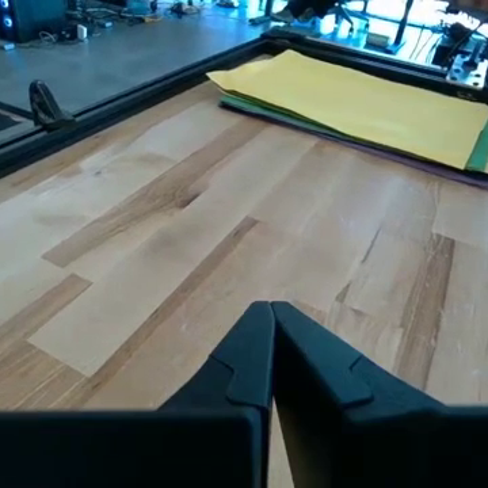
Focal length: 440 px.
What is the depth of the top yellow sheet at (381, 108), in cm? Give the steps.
Actual size ≈ 30.6 cm
Endpoints: (242, 66), (476, 138)
Size in the image = √((476 - 242)² + (138 - 66)²) = 245 px
Distance = focal length × actual size / size in the image = 440 × 30.6 / 245 = 55.0 cm
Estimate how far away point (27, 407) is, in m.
0.205
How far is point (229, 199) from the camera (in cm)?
36.4
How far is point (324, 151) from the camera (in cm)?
45.9
